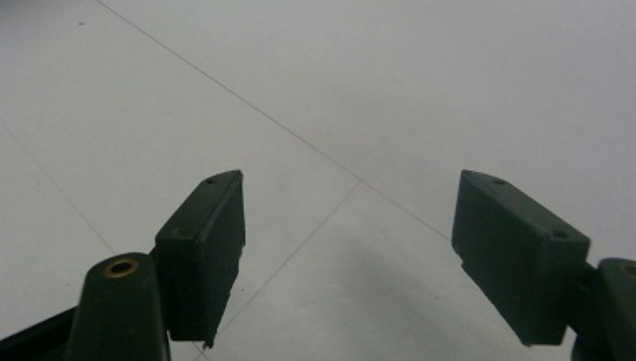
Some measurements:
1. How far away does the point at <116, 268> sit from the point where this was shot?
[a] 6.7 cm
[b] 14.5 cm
[a] 6.7 cm
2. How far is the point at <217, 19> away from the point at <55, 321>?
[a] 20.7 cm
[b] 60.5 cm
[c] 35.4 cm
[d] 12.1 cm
[a] 20.7 cm
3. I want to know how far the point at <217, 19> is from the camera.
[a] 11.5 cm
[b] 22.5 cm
[b] 22.5 cm
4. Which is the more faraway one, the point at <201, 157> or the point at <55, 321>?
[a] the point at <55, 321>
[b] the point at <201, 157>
[b] the point at <201, 157>
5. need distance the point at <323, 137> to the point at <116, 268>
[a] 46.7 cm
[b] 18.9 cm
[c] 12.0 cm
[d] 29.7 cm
[c] 12.0 cm
